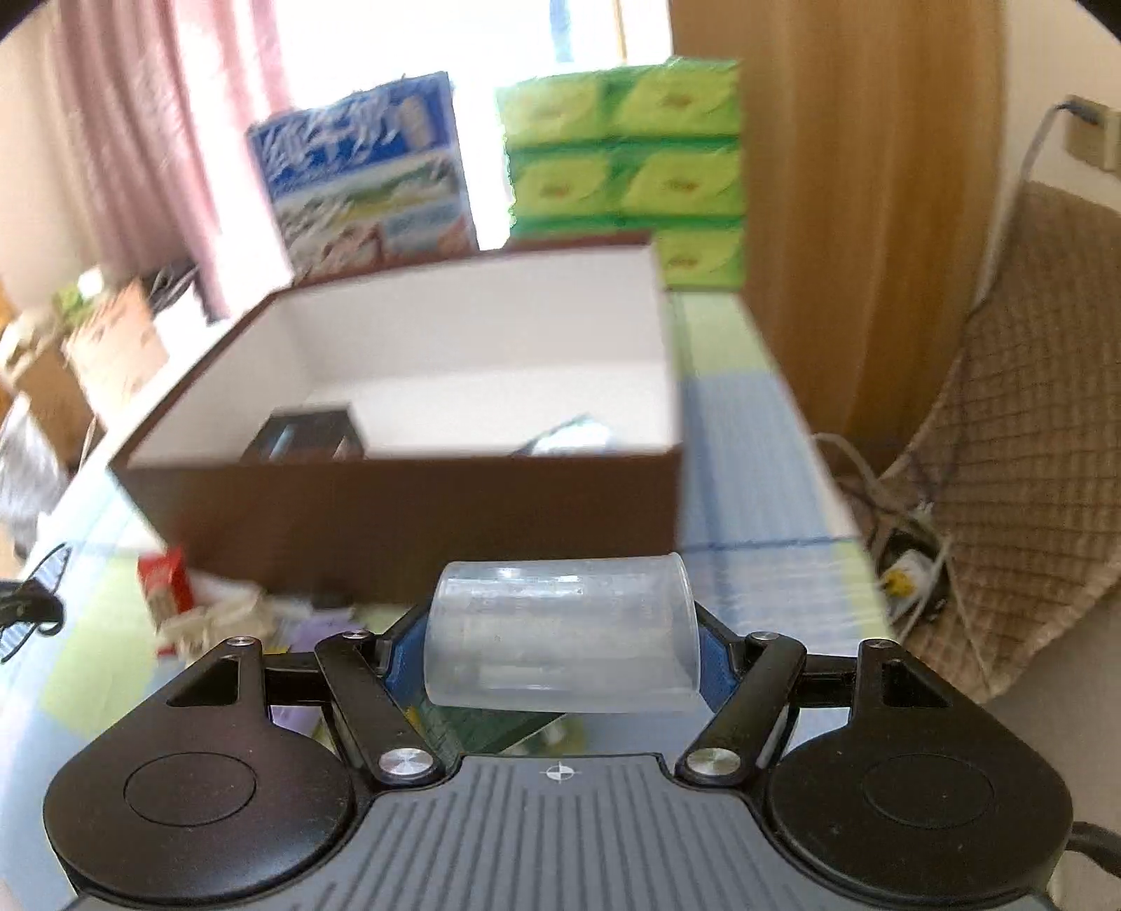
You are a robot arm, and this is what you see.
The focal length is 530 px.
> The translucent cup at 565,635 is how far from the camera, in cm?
~11.5 cm
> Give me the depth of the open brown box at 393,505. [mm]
~222 mm
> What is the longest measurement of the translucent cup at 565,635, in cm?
~6.2 cm
